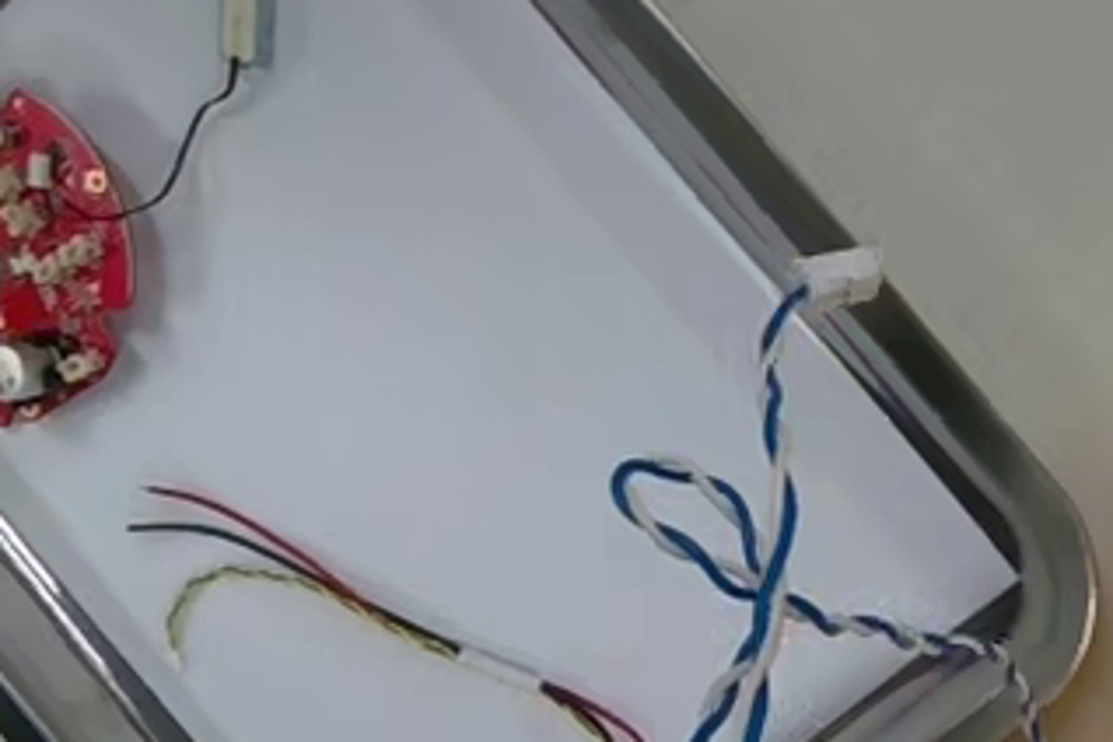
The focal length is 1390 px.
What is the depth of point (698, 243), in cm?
36.0
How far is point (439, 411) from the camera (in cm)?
37.5
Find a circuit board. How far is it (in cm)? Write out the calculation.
Position in the image: (12, 253)
Edges: (1, 106), (1, 425)
Span in the image = 425 - 106 = 319 px
True span ~ 8.8 cm
Distance = focal length * true span / span in the image = 1390 * 8.8 / 319 = 38.3 cm
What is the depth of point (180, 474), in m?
0.387
